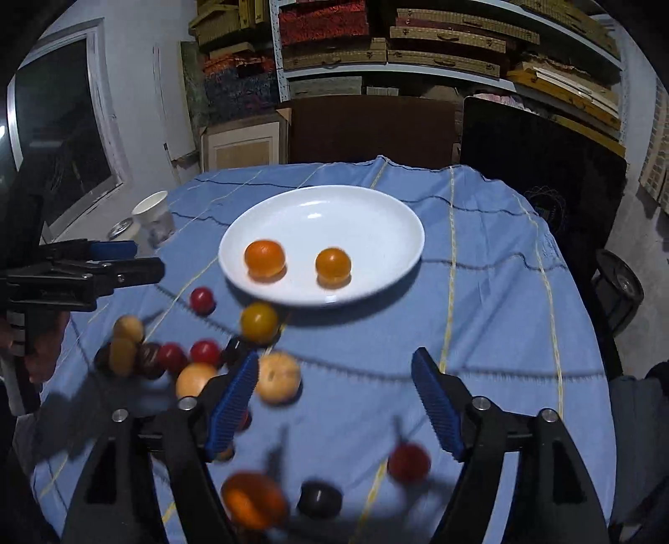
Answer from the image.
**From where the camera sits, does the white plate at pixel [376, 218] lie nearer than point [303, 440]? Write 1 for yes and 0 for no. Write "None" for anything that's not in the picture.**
0

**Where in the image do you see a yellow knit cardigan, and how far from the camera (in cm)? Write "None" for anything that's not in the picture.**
None

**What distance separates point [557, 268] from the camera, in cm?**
25.5

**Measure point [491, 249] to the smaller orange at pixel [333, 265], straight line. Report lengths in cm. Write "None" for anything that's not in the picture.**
22.5

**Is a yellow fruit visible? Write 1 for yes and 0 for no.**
1

